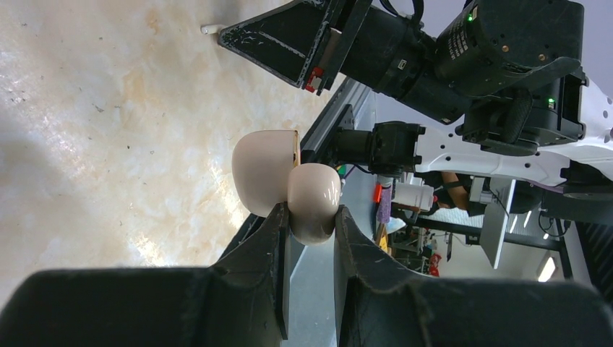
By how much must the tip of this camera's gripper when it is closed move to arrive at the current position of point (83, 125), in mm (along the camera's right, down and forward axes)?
(-131, -47, 28)

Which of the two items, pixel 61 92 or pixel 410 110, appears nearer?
pixel 61 92

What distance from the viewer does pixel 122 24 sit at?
0.191 m

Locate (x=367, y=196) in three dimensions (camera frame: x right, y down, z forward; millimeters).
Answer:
(159, 66, 888)

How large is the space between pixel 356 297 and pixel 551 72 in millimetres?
202

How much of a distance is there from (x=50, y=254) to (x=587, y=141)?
1.336 feet

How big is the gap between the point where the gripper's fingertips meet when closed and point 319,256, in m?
0.440

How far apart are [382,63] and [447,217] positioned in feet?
15.257

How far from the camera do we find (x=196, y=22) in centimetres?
24.5

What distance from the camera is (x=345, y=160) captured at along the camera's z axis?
553 millimetres

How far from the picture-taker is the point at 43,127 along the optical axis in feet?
0.525

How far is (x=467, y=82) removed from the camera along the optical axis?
206mm

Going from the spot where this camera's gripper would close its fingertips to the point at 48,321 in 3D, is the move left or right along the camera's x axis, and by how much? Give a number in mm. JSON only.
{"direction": "left", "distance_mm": 27}

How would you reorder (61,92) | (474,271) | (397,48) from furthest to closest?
(474,271)
(397,48)
(61,92)

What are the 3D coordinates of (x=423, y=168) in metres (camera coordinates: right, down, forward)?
(0.169, -0.007, 0.470)

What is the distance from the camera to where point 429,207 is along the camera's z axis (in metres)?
1.141

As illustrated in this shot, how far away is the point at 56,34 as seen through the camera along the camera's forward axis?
0.160m

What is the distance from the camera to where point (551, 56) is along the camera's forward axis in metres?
0.172

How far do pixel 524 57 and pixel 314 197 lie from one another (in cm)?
14.5

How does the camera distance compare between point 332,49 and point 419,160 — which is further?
point 419,160

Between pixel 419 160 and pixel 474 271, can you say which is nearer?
pixel 419 160

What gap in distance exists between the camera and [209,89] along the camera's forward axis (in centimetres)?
26.8

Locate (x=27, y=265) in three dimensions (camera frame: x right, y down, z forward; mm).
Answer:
(-149, 48, 162)

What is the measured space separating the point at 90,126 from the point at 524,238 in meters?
5.813

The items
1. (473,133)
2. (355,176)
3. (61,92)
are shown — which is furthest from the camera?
(355,176)

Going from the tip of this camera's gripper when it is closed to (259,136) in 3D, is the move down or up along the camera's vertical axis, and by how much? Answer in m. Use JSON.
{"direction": "up", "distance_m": 0.035}

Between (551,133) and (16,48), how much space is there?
346 millimetres
